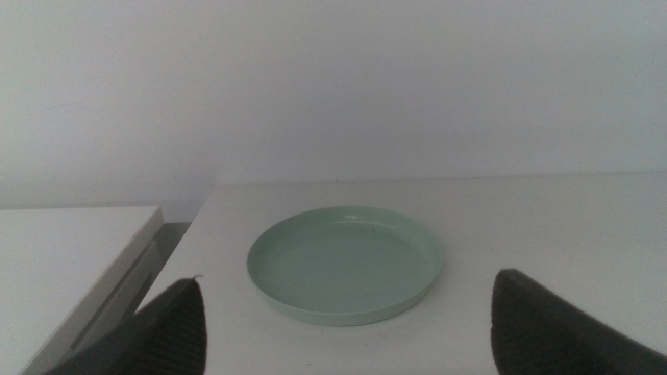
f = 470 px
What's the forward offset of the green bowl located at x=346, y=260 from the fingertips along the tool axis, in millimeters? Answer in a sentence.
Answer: In the pointing direction, the distance still to close between the jaws and the green bowl located at x=346, y=260 is 303 mm.
